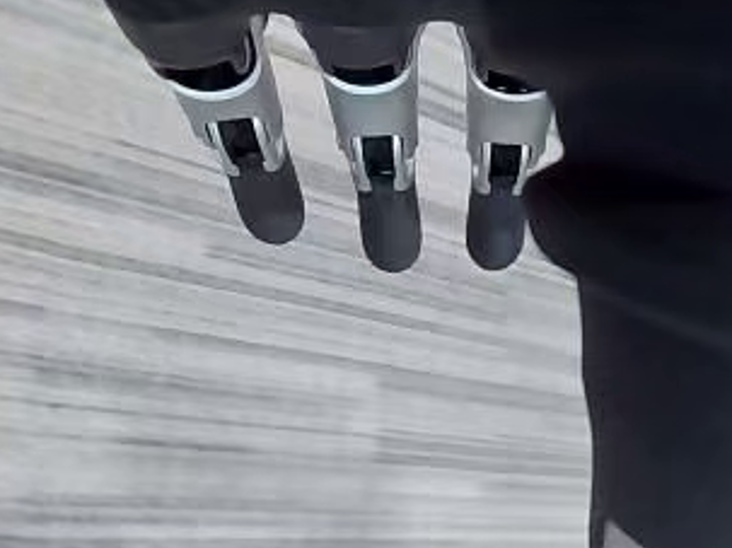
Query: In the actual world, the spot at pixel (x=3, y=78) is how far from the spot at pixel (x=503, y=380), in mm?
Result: The 3D distance between the spot at pixel (x=3, y=78) and the spot at pixel (x=503, y=380) comes to 511 millimetres.
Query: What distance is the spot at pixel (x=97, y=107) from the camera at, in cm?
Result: From the lens, the spot at pixel (x=97, y=107) is about 66.8 centimetres away.
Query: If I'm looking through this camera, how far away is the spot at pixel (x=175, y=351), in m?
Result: The spot at pixel (x=175, y=351) has a depth from the camera of 0.647 metres.
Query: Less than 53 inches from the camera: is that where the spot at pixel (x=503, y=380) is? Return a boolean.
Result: true
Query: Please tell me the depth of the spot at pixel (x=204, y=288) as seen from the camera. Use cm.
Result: Seen from the camera, the spot at pixel (x=204, y=288) lies at a depth of 67.0 centimetres.
